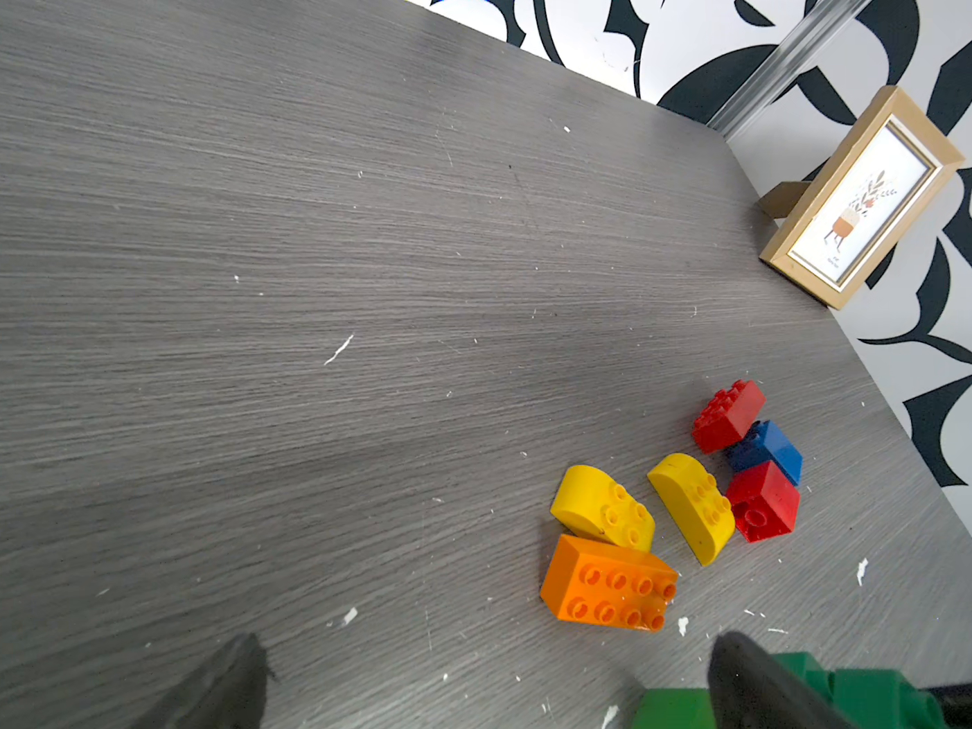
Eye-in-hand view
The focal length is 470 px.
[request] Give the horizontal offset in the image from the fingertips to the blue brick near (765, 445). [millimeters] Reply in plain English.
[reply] Around 206 mm to the right.
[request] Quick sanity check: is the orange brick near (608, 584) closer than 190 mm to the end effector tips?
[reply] yes
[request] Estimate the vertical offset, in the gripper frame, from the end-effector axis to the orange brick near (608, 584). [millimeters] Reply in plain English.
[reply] The gripper should go 83 mm down.
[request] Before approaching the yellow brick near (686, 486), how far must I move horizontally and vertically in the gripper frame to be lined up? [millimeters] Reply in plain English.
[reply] Shift 130 mm to the right and 90 mm down.
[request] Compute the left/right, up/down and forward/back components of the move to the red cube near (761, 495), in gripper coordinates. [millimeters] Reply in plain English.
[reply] Using the gripper's own axes, the move from the fingertips to the red cube near (761, 495) is 186 mm to the right, 104 mm down and 186 mm forward.
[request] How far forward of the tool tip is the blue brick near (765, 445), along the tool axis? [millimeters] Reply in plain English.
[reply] Around 224 mm to go.
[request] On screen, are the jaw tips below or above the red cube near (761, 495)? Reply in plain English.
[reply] The jaw tips appear below the red cube near (761, 495) in the frame.
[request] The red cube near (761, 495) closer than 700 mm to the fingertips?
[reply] yes
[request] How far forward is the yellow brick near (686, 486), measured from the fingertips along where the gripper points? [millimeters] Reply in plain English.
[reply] Roughly 176 mm.
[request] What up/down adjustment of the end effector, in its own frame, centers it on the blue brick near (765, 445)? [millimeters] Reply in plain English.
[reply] For the arm to point straight at the blue brick near (765, 445), its up/down shift in the end effector's frame is 92 mm down.
